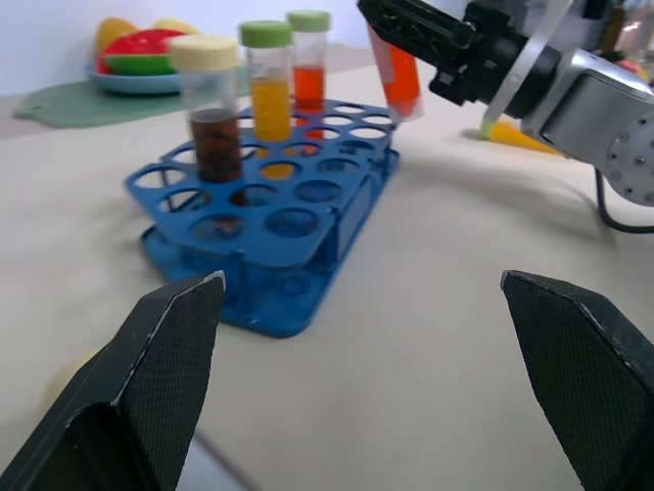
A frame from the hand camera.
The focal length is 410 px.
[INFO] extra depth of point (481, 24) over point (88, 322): 5.2 cm
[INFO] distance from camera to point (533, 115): 28.0 cm
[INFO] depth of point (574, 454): 7.5 cm
